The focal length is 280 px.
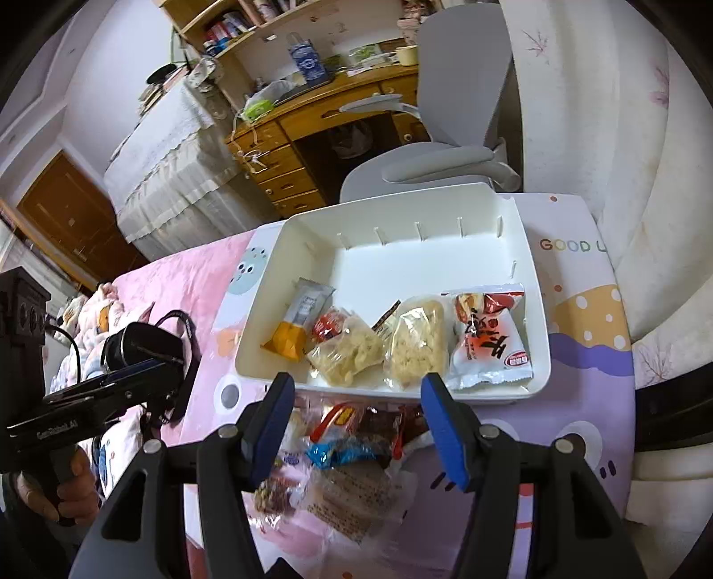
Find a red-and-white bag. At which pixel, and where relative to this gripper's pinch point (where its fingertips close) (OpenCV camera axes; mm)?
(490, 339), offset (123, -6, 103)

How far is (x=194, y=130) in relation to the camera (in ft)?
3.384

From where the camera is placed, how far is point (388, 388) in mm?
298

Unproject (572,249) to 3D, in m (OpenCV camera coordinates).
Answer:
(0.295, -0.079, 0.282)

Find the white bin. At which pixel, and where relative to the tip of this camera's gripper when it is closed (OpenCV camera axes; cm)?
[530,285], offset (16.0, -5.7, 8.8)

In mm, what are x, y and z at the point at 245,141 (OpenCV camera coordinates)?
(-555, -817, 1089)

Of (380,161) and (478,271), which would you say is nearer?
(478,271)

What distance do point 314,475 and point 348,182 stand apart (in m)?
0.897

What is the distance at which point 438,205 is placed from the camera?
322 mm

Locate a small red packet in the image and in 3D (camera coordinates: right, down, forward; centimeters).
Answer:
(328, 325), at (-3.6, 2.3, 33.2)

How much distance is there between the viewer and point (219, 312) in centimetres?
48.9

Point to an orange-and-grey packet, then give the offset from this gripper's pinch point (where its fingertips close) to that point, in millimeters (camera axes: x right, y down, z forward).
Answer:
(297, 323), offset (-79, -16, 212)

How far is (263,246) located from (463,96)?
0.610 metres

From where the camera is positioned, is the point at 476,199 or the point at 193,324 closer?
the point at 476,199

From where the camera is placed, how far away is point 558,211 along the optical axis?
316 millimetres

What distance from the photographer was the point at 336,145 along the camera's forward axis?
1397 millimetres

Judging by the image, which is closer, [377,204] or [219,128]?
[377,204]

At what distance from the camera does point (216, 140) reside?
1149mm

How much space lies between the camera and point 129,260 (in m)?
2.271

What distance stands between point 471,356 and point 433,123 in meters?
0.815

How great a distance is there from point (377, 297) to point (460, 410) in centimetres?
27.8
